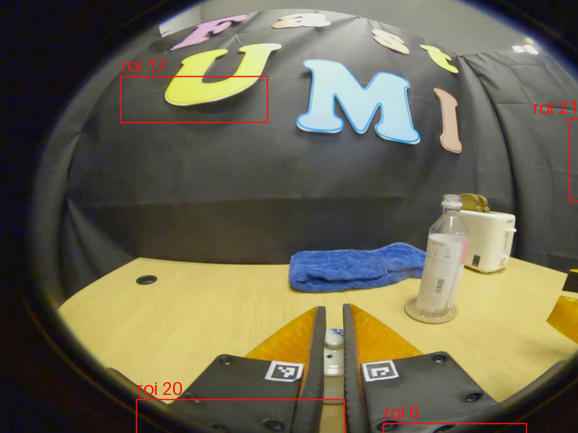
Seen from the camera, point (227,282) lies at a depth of 425 mm.
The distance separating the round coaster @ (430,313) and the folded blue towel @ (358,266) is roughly 216 mm.
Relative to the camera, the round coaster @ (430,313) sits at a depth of 220 mm.
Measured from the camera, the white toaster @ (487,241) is 301 mm away.
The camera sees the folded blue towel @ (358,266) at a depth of 423 mm.
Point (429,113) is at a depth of 485 mm.
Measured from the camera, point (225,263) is 541 mm away.
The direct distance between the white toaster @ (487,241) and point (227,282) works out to 631 mm.
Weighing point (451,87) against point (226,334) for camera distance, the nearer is point (226,334).
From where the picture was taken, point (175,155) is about 474 mm away.
